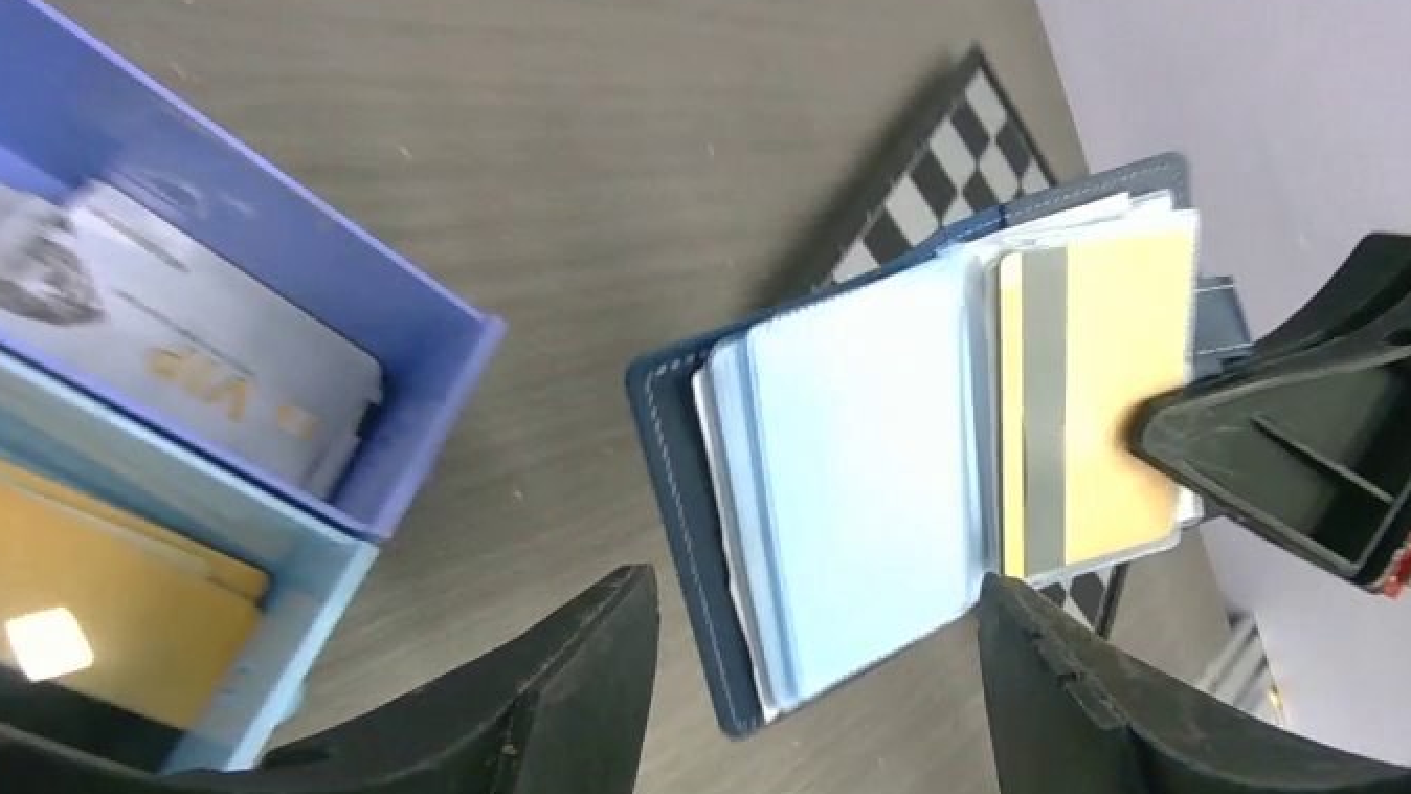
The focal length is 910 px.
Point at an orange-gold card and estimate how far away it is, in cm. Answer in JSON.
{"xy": [91, 600], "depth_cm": 22.8}
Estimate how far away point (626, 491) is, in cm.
37.3
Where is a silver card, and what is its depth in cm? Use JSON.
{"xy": [174, 338], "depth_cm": 25.2}
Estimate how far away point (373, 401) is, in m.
0.295
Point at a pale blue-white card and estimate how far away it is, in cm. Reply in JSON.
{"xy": [865, 484], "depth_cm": 20.9}
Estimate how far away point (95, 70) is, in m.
0.213
